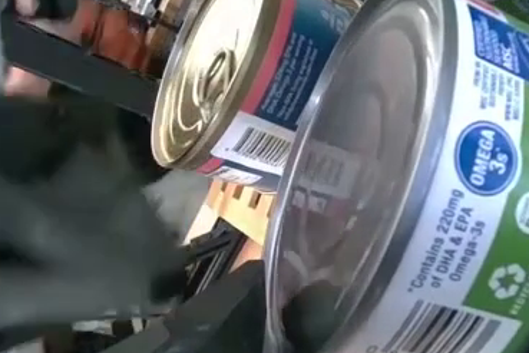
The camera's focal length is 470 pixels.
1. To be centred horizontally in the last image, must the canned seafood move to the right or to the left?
left
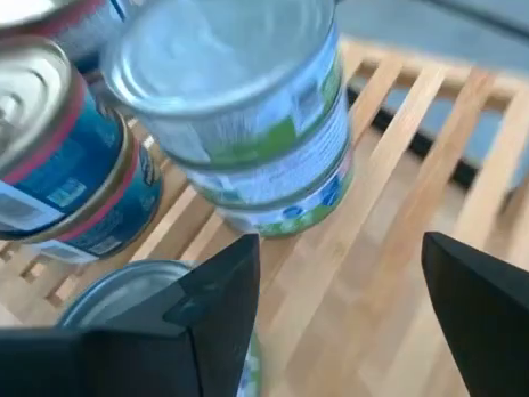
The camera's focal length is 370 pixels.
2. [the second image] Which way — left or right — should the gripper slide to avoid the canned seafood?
right
